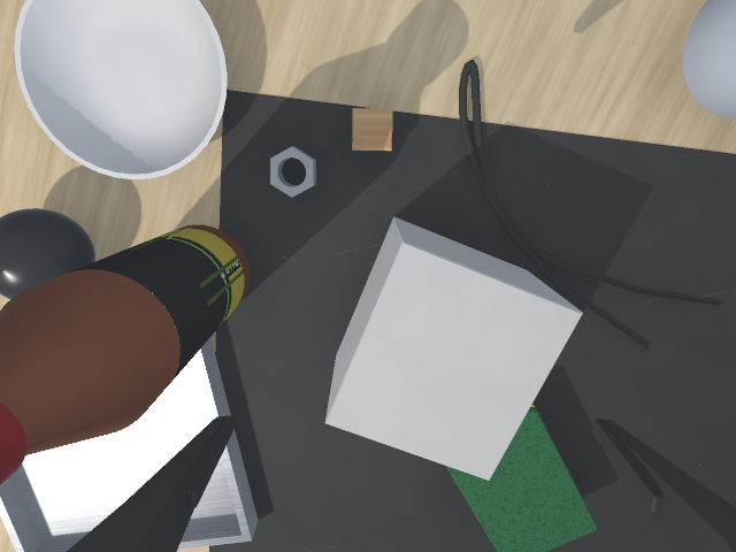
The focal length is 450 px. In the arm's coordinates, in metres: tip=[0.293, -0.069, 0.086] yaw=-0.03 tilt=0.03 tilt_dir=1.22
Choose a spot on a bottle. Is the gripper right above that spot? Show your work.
Bottle: pixel (110, 338)
Going straight down, the gripper lands at: (393, 300)
Error right in the image ≈ -0.100 m
Error up in the image ≈ 0.008 m, ignoring height (the point only appears below the landing spot because of the viewpoint)
Image right, in the arm's axes = (cos(yaw), sin(yaw)) = (cos(-0.03), sin(-0.03)) = (1.000, -0.030)
Image up, in the arm's axes = (-sin(yaw), cos(yaw)) = (0.030, 1.000)
Move = error right × image right + error up × image up = -0.100 × (1.000, -0.030) + 0.008 × (0.030, 1.000) = (-0.100, 0.011) m
Goal = tip + move = (0.293, -0.069) + (-0.100, 0.011) = (0.193, -0.058) m
Length of the move = √((-0.100)² + 0.011²) = 0.101 m
Lined up (within 0.02 m)? 0.101 ≥ 0.02, so no
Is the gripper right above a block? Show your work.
Block: pixel (372, 129)
Going straight down, the gripper lands at: (393, 300)
Error right in the image ≈ -0.009 m
Error up in the image ≈ 0.081 m
Image right, in the arm's axes = (cos(yaw), sin(yaw)) = (cos(-0.03), sin(-0.03)) = (1.000, -0.030)
Image up, in the arm's axes = (-sin(yaw), cos(yaw)) = (0.030, 1.000)
Move = error right × image right + error up × image up = -0.009 × (1.000, -0.030) + 0.081 × (0.030, 1.000) = (-0.007, 0.081) m
Goal = tip + move = (0.293, -0.069) + (-0.007, 0.081) = (0.286, 0.012) m
Length of the move = √((-0.007)² + 0.081²) = 0.081 m
Lined up (within 0.02 m)? 0.081 ≥ 0.02, so no
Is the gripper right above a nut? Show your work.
Nut: pixel (278, 175)
Going straight down, the gripper lands at: (393, 300)
Error right in the image ≈ -0.066 m
Error up in the image ≈ 0.056 m
Image right, in the arm's axes = (cos(yaw), sin(yaw)) = (cos(-0.03), sin(-0.03)) = (1.000, -0.030)
Image up, in the arm's axes = (-sin(yaw), cos(yaw)) = (0.030, 1.000)
Move = error right × image right + error up × image up = -0.066 × (1.000, -0.030) + 0.056 × (0.030, 1.000) = (-0.064, 0.058) m
Goal = tip + move = (0.293, -0.069) + (-0.064, 0.058) = (0.229, -0.011) m
Length of the move = √((-0.064)² + 0.058²) = 0.086 m
Lined up (within 0.02 m)? 0.086 ≥ 0.02, so no
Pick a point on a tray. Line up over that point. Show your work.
Tray: pixel (123, 462)
Going straight down, the gripper lands at: (393, 300)
Error right in the image ≈ -0.195 m
Error up in the image ≈ -0.153 m
Image right, in the arm's axes = (cos(yaw), sin(yaw)) = (cos(-0.03), sin(-0.03)) = (1.000, -0.030)
Image up, in the arm's axes = (-sin(yaw), cos(yaw)) = (0.030, 1.000)
Move = error right × image right + error up × image up = -0.195 × (1.000, -0.030) + (-0.153) × (0.030, 1.000) = (-0.200, -0.147) m
Goal = tip + move = (0.293, -0.069) + (-0.200, -0.147) = (0.093, -0.216) m
Length of the move = √((-0.200)² + (-0.147)²) = 0.248 m
Lined up to begin with (within 0.02 m)? 0.248 ≥ 0.02, so no
